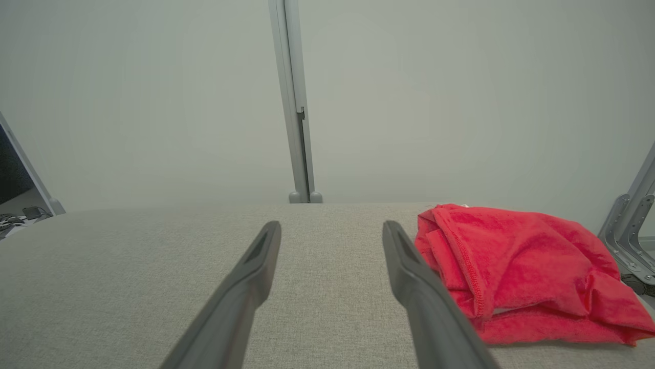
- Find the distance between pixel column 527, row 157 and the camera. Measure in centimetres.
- 70.8 cm
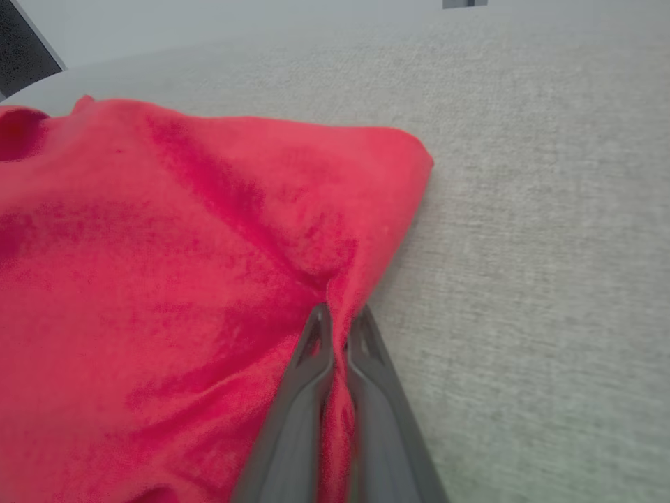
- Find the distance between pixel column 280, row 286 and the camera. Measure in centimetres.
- 10.2 cm
